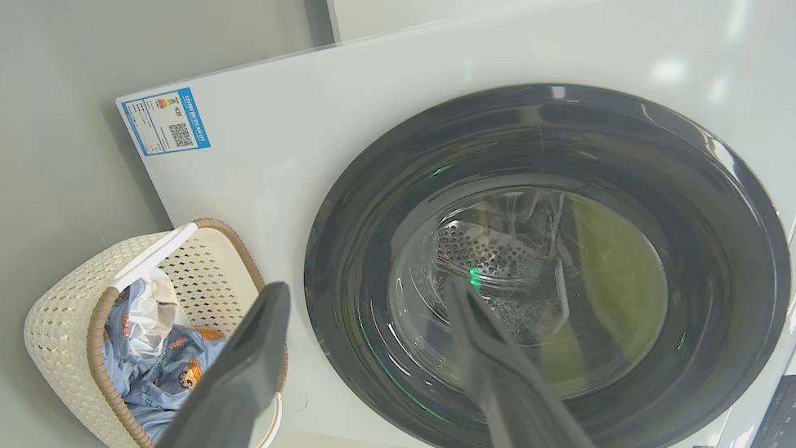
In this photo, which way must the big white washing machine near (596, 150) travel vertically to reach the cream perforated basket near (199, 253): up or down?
Down

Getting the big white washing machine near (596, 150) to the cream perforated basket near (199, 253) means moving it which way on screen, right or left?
Left

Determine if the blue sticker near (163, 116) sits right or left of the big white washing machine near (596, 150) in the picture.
Left

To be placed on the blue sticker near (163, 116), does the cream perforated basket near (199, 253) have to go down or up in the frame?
Up

